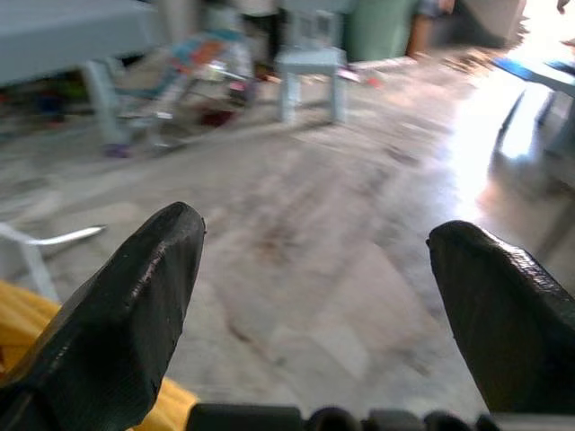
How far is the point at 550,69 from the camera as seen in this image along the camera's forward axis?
1.532 meters

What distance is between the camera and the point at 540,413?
64 mm

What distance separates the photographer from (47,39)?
36.2 centimetres

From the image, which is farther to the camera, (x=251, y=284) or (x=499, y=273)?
(x=251, y=284)

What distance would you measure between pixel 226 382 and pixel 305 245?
1.484ft

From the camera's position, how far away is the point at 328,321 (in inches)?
36.70

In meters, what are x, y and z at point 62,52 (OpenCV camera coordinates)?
(-0.230, -0.166, 0.371)

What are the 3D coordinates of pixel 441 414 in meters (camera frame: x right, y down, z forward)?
(0.025, 0.032, 0.058)

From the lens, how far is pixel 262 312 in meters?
0.962

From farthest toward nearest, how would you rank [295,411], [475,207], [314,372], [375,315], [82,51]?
[475,207] > [375,315] > [314,372] > [82,51] > [295,411]

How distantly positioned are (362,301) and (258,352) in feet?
0.995

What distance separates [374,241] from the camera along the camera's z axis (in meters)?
1.143

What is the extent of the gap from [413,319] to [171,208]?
94.7 centimetres

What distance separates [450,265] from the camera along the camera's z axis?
92 millimetres

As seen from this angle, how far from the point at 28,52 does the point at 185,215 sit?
380 millimetres

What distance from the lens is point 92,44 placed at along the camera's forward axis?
1.262ft

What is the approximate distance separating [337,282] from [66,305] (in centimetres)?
99.1

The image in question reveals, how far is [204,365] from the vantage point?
2.862ft

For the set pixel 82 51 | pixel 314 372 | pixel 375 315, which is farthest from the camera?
pixel 375 315

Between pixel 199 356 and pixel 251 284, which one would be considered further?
pixel 251 284

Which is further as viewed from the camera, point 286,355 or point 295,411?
point 286,355

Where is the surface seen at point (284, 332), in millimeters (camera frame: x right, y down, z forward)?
(-7, 301, 925)
